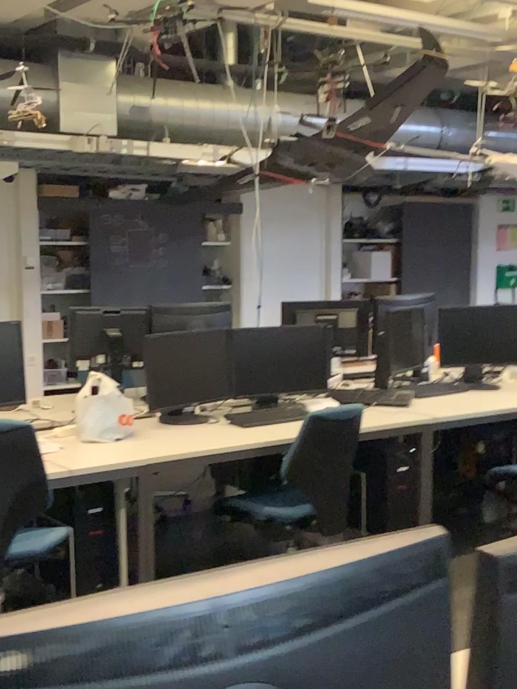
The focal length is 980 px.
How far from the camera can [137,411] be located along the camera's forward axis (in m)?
4.39

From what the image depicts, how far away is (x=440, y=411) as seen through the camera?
15.9 feet

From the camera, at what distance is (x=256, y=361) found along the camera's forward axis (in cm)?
491

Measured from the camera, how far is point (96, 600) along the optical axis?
88 cm

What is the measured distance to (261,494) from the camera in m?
4.27

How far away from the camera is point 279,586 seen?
94 cm

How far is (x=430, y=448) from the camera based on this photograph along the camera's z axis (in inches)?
189

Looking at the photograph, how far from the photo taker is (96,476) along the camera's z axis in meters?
3.71

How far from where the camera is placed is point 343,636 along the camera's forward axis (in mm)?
970
